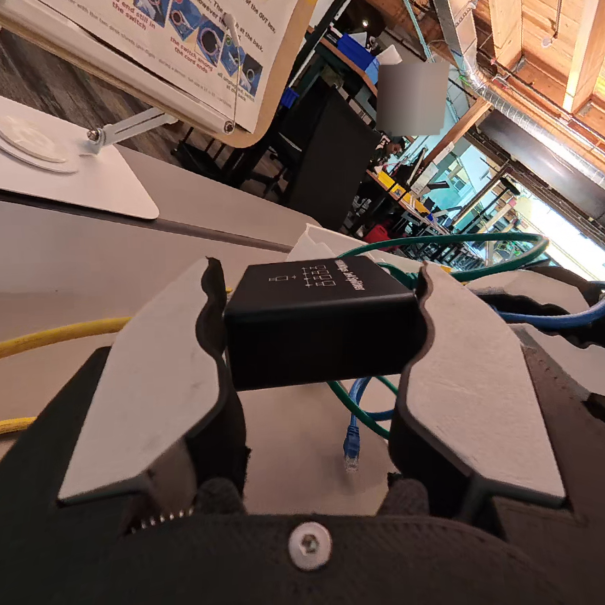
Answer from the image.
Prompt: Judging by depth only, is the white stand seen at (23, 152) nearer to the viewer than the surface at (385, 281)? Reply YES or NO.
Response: NO

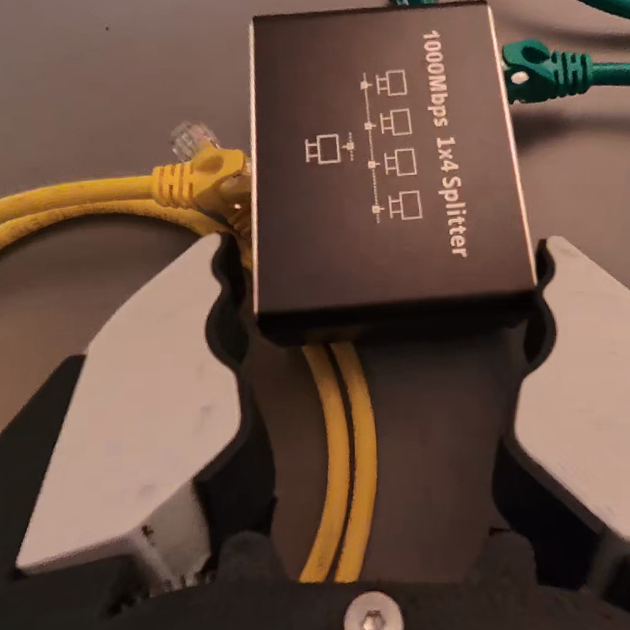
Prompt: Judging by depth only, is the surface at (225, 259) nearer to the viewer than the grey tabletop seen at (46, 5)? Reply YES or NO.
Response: YES

